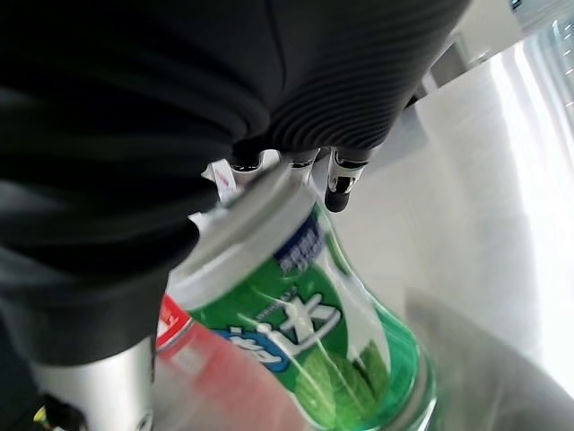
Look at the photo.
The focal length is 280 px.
- what is distance of the spot at pixel x=137, y=334 to the camera
Measure in m. Just the number.
= 0.068
- Please tell me the depth of the spot at pixel x=339, y=331 as seen from the camera. Measure in m. Just the number.
= 0.097
- How much distance separates the camera from the spot at pixel x=323, y=118? Measure in m. Just the number.
= 0.084
